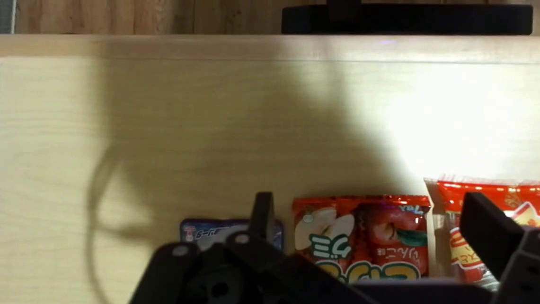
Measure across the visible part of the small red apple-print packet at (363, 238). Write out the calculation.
Physical span ≈ 9.4 cm
Endpoints: (295, 241), (427, 237)
Span in pixels = √((427 − 295)² + (241 − 237)²) = 132 px
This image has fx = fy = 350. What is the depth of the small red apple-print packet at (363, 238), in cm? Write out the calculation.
Distance from the camera = focal length × physical span / span in pixels = 350 × 9.4 / 132 = 24.9 cm
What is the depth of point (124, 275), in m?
0.285
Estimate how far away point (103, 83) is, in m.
0.289
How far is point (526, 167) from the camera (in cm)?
25.1
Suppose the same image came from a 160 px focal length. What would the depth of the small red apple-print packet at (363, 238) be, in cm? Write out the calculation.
Distance from the camera = focal length × physical span / span in pixels = 160 × 9.4 / 132 = 11.4 cm
